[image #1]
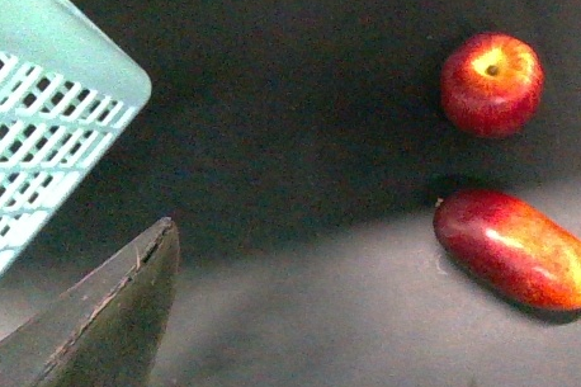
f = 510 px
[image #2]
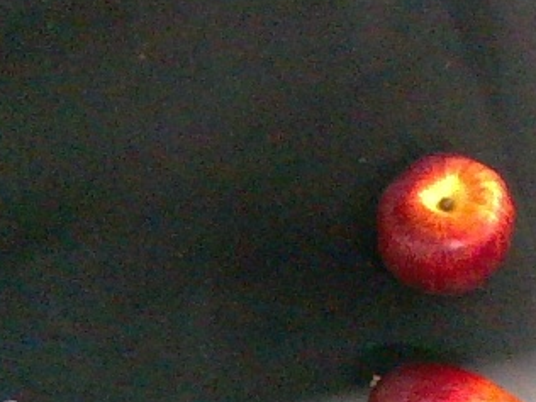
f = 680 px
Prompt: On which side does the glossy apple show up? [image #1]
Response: right

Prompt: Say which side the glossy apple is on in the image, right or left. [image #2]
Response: right

